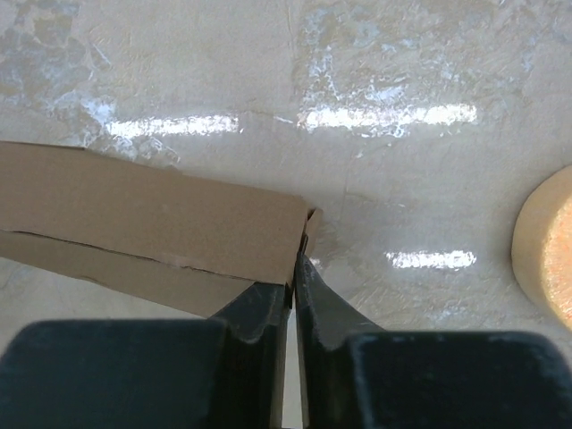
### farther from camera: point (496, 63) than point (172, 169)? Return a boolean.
False

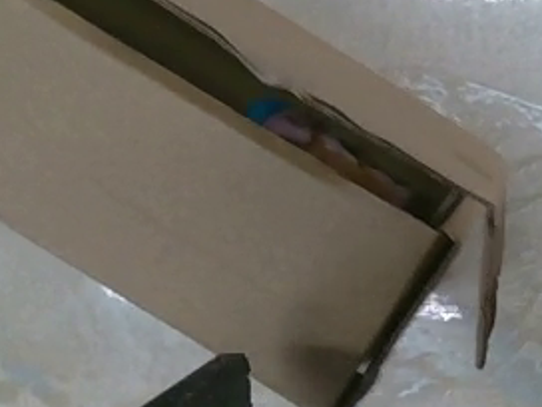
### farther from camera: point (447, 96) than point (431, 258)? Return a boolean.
True

